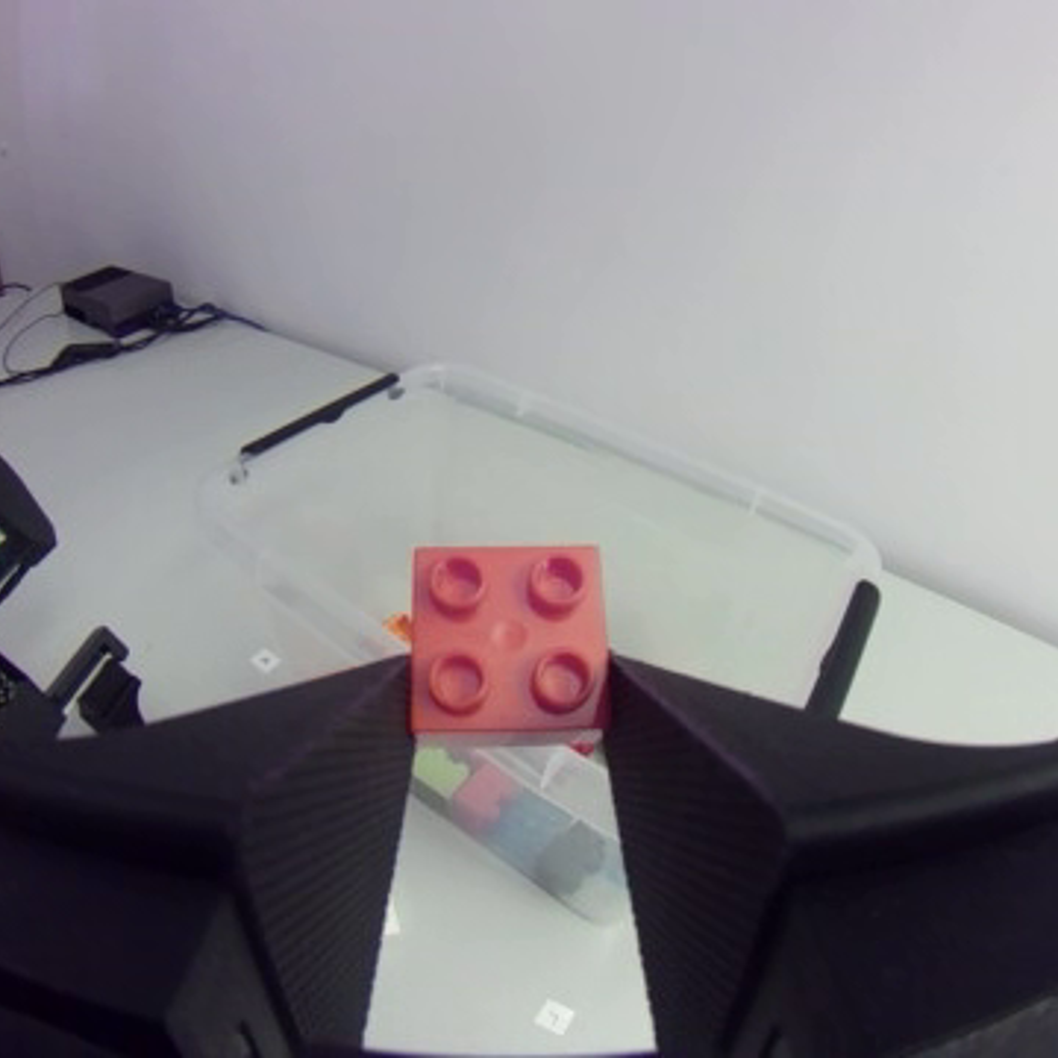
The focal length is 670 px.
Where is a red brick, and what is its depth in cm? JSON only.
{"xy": [509, 636], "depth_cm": 9.8}
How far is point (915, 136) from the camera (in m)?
0.376
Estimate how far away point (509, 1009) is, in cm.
25.6
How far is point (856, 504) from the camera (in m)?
0.545
